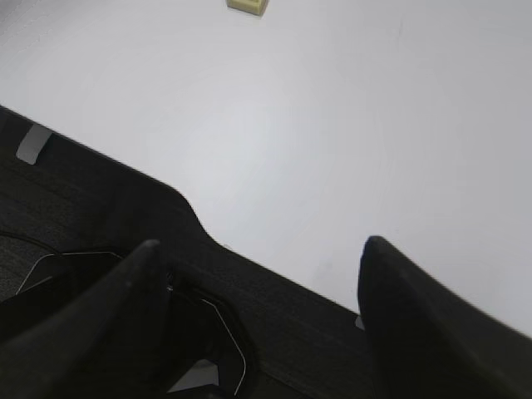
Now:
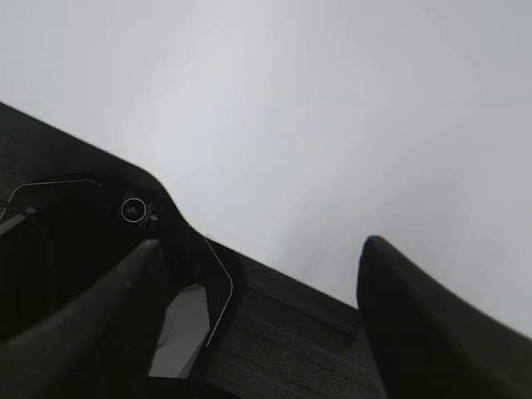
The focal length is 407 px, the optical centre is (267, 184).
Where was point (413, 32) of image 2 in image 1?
[403, 77]
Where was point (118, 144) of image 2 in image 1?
[151, 165]
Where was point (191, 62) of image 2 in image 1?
[217, 101]
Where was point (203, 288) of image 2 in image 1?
[215, 366]
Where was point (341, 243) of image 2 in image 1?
[349, 253]
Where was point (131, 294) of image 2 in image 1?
on the gripper
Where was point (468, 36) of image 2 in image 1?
[450, 79]
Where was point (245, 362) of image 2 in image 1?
out of view
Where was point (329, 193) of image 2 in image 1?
[336, 207]
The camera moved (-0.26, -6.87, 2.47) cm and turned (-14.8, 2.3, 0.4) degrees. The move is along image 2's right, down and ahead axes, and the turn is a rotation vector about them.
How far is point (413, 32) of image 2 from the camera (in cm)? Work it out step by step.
In image 1: (403, 77)
Lens distortion: small
Without the rotation = (403, 77) rotated by (14.8, -2.3, -0.4) degrees = (398, -45)
Parallax in y = -45 - 32 = -77 px
Pixels from centre = -45 - 184 = -229 px
Depth = (focal length * move down - pixels from centre * move ahead) / parallax = (407 * (-6.87) - (-229) * 2.47) / (-77) = (-2796.09 - (-565.63)) / (-77) = -2230.46 / (-77) = 29.0 cm
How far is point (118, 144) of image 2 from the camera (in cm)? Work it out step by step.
In image 1: (151, 165)
Lens distortion: small
Without the rotation = (151, 165) rotated by (14.8, -2.3, -0.4) degrees = (127, 56)
Parallax in y = 56 - 144 = -88 px
Pixels from centre = 56 - 184 = -128 px
Depth = (focal length * move down - pixels from centre * move ahead) / parallax = (407 * (-6.87) - (-128) * 2.47) / (-88) = (-2796.09 - (-316.16)) / (-88) = -2479.93 / (-88) = 28.2 cm
